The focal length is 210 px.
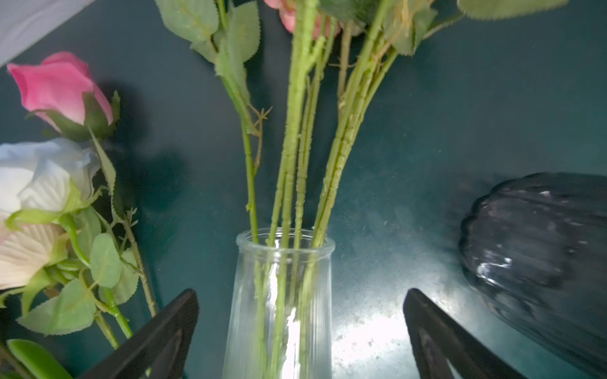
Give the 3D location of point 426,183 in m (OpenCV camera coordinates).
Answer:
(0.101, -0.001, 0.168)

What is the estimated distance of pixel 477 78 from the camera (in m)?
0.163

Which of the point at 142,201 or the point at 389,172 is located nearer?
the point at 389,172

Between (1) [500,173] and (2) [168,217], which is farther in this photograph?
(2) [168,217]

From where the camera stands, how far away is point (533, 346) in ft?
0.540

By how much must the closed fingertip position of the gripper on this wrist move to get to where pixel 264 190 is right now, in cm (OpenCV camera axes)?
(-3.1, -4.5, 8.6)

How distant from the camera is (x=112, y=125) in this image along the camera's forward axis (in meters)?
0.186

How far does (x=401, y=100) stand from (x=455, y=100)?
0.040 meters

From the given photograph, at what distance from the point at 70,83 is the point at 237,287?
0.650ft

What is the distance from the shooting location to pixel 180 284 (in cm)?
19.2

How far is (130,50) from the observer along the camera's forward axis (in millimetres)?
191

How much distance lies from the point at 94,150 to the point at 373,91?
0.759 ft

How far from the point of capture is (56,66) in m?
0.159

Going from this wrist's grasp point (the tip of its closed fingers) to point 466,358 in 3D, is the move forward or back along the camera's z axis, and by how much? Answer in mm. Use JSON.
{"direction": "back", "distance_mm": 33}

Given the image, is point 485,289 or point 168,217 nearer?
point 485,289

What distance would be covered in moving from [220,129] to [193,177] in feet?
0.153

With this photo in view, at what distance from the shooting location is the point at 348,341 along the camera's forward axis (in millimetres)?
178

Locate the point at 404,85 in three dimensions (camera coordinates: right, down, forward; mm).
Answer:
(83, -73, 168)

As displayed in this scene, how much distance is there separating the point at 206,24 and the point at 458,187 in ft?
0.753

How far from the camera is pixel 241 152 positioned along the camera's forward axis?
18.3 cm

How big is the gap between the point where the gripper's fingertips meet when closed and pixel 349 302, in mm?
101

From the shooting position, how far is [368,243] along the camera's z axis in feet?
0.571

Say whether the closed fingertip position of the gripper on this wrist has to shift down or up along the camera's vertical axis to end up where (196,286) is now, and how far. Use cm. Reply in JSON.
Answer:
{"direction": "down", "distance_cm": 3.6}

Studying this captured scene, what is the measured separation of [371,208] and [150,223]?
19.7 cm

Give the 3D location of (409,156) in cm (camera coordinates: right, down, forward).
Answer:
(8.7, -2.0, 16.9)
